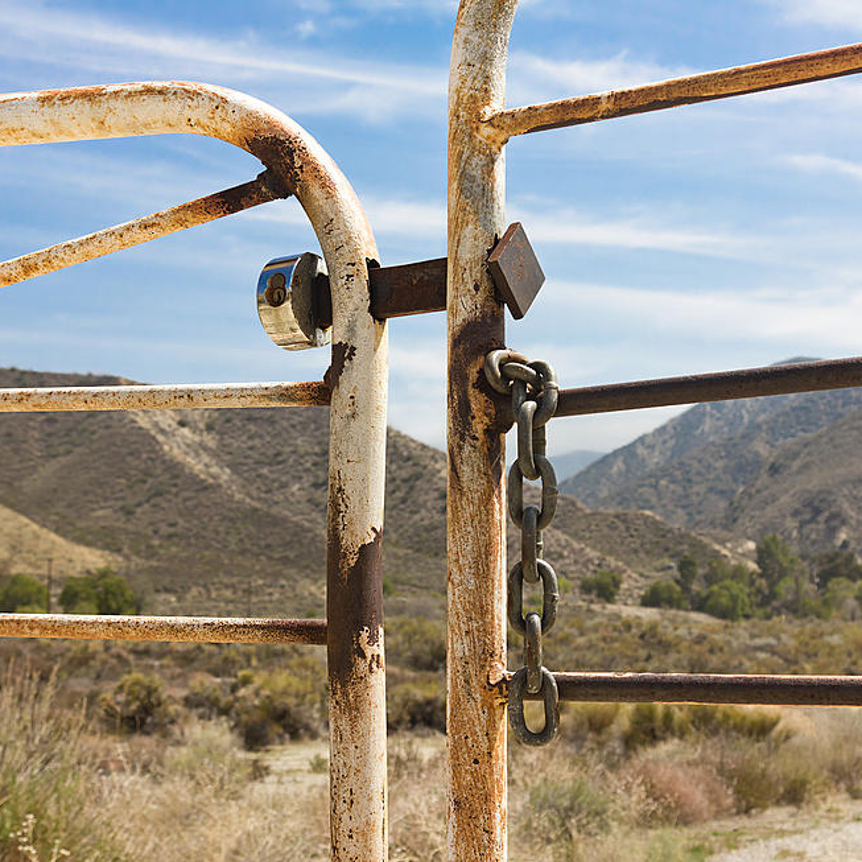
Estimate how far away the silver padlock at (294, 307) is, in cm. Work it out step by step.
Opposite edges: (294, 255), (294, 350)
Real span ≈ 12.1 cm
Span in the image = 350 - 255 = 95 px
Focal length ≈ 920 px
Distance = focal length × real span / span in the image = 920 × 12.1 / 95 = 117.2 cm
